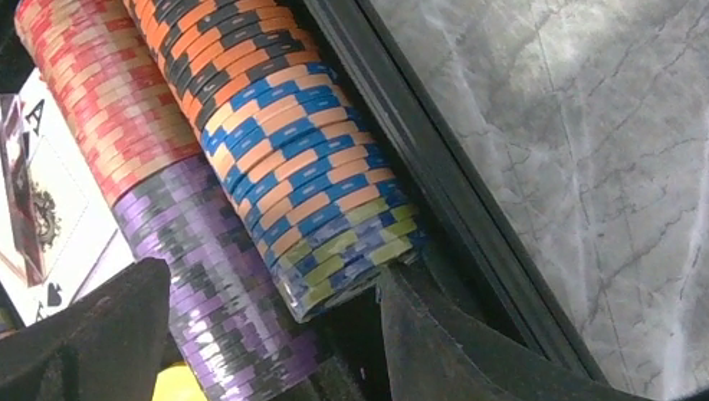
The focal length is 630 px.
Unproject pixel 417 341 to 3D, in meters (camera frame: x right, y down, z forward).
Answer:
(0.010, 0.023, 0.104)

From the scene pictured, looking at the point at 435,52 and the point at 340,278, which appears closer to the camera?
the point at 340,278

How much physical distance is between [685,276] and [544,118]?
0.155ft

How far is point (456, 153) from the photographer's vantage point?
0.15 meters

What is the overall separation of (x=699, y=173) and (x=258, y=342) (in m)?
0.11

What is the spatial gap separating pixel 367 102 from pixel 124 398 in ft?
0.26

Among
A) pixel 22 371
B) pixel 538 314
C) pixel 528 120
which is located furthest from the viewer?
pixel 528 120

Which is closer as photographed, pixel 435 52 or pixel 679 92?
pixel 679 92

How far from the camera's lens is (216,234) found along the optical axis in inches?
6.45

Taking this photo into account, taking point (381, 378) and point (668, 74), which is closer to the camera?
point (668, 74)

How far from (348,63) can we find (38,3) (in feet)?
0.33

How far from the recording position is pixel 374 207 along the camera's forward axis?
14.1 cm

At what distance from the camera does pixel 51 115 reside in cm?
20.9

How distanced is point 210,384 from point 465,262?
0.08 m

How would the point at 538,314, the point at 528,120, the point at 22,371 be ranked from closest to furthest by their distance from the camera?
the point at 22,371 → the point at 538,314 → the point at 528,120

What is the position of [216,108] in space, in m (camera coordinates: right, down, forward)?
(-0.033, -0.022, 0.145)

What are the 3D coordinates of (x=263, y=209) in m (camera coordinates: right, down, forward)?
(-0.021, 0.002, 0.143)

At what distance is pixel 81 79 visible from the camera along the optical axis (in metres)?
0.17

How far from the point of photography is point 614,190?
15.1 centimetres

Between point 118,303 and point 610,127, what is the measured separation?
0.11 meters

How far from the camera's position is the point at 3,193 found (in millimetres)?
222

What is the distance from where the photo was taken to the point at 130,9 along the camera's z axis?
15.9 centimetres

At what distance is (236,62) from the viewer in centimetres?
14.4
